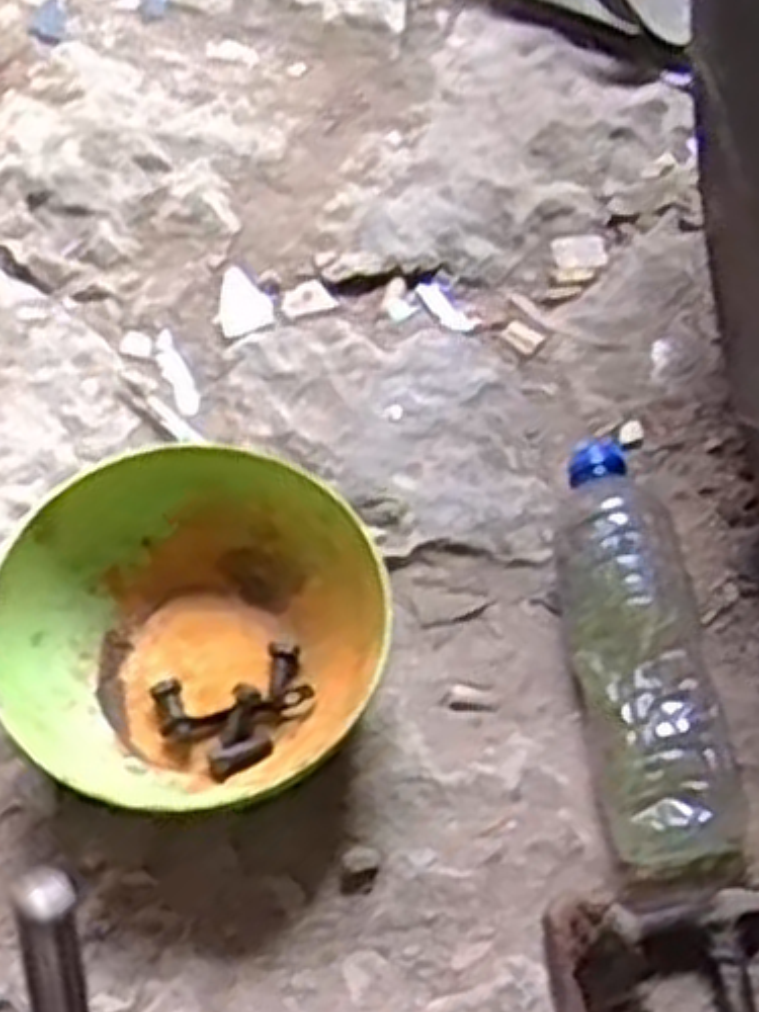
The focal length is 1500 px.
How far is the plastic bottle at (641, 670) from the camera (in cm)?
77.1
